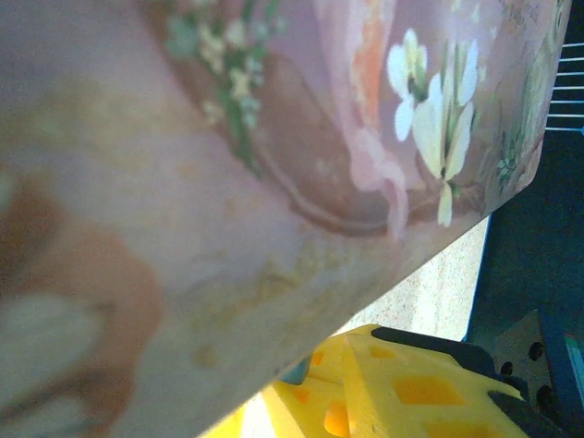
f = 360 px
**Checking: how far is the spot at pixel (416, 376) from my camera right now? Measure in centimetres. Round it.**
around 7 centimetres

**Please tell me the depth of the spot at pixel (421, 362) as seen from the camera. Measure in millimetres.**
around 72 millimetres

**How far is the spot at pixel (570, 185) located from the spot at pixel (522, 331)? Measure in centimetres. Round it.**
around 49 centimetres

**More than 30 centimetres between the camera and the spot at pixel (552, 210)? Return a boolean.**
true

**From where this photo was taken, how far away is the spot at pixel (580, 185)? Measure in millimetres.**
around 499 millimetres

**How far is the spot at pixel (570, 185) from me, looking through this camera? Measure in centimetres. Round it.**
around 51 centimetres

